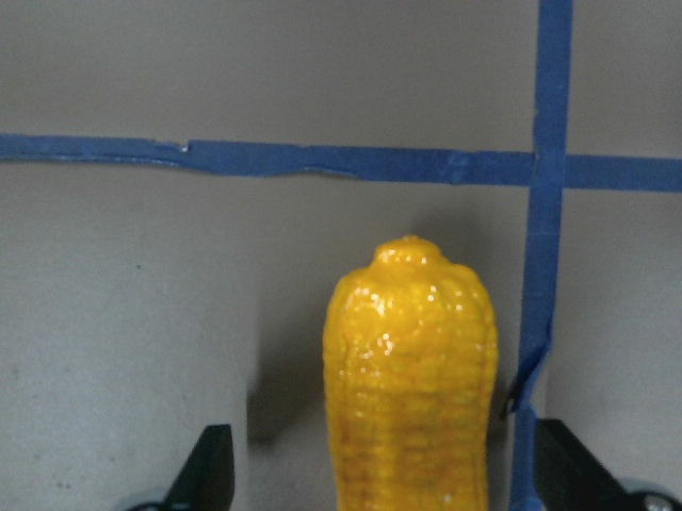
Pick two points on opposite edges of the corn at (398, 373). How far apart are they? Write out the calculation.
Real span ≈ 4.3 cm
Edge pixels: (324, 373), (496, 373)
Apparent span = 496 − 324 = 172 px
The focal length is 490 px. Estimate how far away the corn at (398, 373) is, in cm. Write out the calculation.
Depth = focal length × real span / apparent span = 490 × 4.3 / 172 = 12.2 cm
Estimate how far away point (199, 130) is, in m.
0.145
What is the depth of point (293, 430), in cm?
15.1
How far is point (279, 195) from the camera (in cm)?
14.6
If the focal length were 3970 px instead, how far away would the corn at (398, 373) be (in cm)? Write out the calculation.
Depth = focal length × real span / apparent span = 3970 × 4.3 / 172 = 99.2 cm
